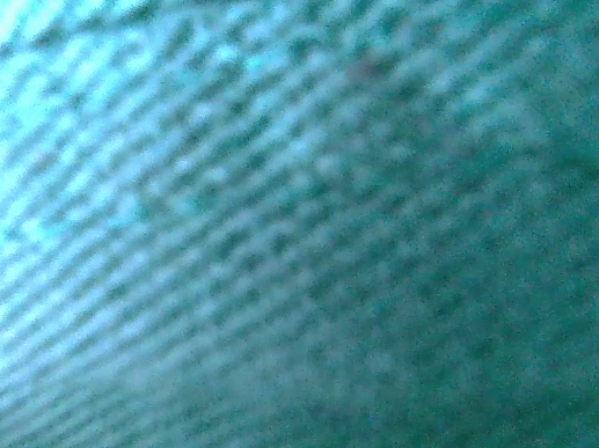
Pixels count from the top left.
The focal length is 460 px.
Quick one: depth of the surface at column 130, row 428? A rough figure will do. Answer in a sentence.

From the viewpoint of this photo, the surface at column 130, row 428 is 32 millimeters away.

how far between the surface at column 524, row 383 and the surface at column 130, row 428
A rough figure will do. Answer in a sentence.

Going straight from the surface at column 524, row 383 to the surface at column 130, row 428 covers 27 millimeters.

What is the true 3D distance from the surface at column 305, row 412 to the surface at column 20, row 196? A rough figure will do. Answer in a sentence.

From the surface at column 305, row 412 to the surface at column 20, row 196 it is 24 millimeters.

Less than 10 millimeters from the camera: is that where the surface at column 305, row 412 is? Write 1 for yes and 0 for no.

0

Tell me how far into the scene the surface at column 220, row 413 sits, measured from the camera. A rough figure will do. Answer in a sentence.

From the viewpoint of this photo, the surface at column 220, row 413 is 32 millimeters away.

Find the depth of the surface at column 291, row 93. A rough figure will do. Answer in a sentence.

Along the camera's viewing axis, the surface at column 291, row 93 is 25 millimeters out.

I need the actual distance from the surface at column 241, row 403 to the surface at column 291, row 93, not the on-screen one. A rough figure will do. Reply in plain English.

Straight-line distance, the surface at column 241, row 403 to the surface at column 291, row 93: 21 millimeters.

